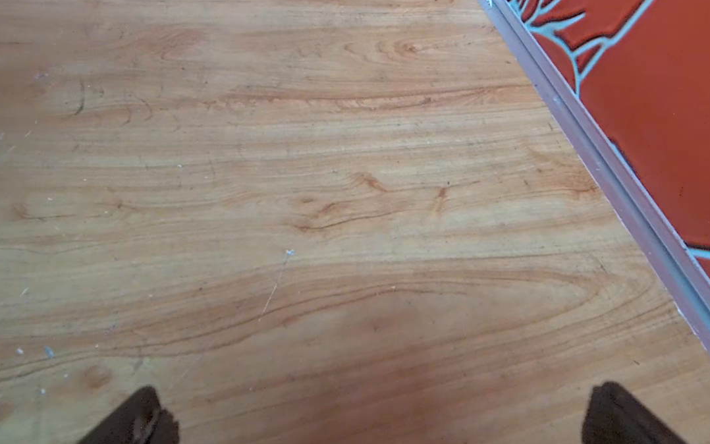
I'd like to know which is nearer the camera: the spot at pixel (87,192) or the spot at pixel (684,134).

spot at pixel (87,192)

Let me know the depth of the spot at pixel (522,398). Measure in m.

0.191

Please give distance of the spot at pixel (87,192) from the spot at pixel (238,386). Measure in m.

0.114

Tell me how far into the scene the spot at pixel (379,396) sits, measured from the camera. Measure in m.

0.185

